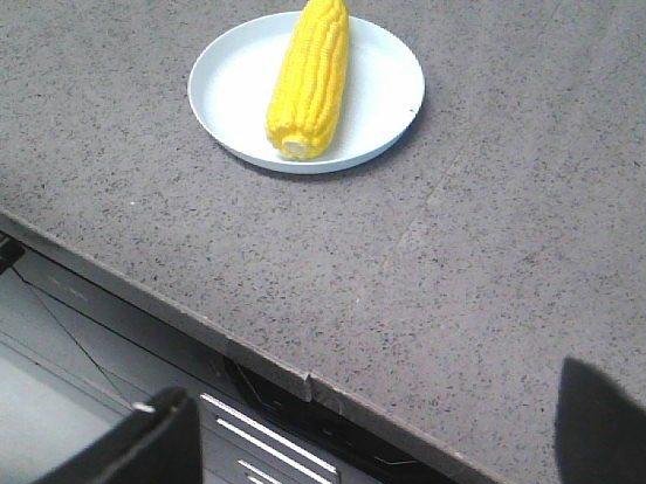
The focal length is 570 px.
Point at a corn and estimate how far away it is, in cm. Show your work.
Location: (306, 105)
Endpoints: (281, 68), (343, 86)
Size in the image = √((343 − 281)² + (86 − 68)²) = 65 px
Physical size ≈ 4.7 cm
Depth = focal length × physical size / size in the image = 570 × 4.7 / 65 = 41.2 cm
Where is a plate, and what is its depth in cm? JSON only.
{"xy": [235, 73], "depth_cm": 48.1}
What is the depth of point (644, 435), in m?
0.087
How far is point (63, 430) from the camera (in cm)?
112.7
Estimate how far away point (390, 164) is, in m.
0.437
